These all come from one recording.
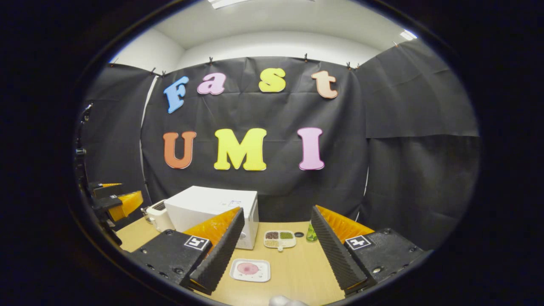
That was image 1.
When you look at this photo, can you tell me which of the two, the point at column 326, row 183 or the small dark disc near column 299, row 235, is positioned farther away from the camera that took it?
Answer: The point at column 326, row 183
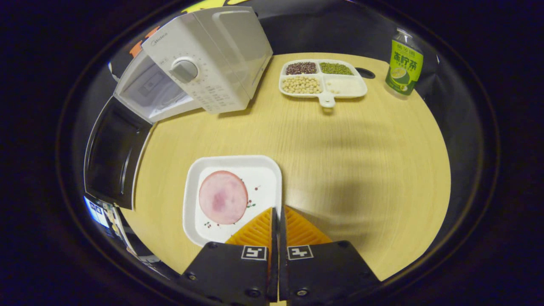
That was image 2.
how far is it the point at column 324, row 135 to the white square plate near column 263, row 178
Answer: 100 millimetres
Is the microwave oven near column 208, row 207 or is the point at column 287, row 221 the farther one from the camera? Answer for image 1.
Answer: The point at column 287, row 221
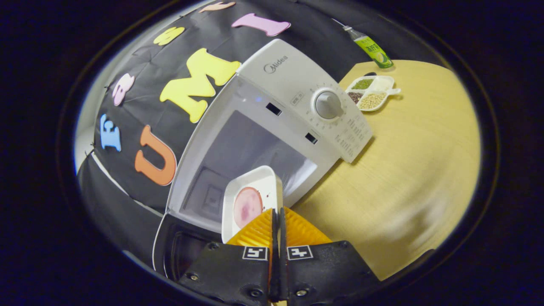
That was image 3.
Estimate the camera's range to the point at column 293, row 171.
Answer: 298 millimetres
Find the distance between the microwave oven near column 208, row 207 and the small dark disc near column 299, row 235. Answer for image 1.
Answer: 497 millimetres
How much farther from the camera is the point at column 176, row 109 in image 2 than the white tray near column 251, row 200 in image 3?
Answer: 40 millimetres
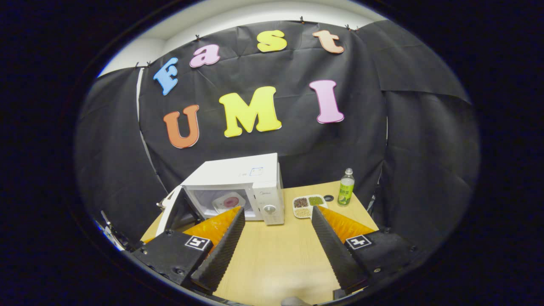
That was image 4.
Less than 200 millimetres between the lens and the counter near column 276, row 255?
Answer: No
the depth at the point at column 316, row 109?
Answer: 727 millimetres
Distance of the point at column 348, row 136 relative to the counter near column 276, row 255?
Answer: 824 millimetres
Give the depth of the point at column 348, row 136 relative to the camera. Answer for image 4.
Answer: 768 millimetres
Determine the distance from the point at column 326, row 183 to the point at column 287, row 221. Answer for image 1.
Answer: 423 millimetres
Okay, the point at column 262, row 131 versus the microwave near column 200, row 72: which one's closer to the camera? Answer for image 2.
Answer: The microwave near column 200, row 72
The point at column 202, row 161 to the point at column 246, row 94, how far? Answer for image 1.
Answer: 620 millimetres
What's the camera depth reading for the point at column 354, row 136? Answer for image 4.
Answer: 763 millimetres
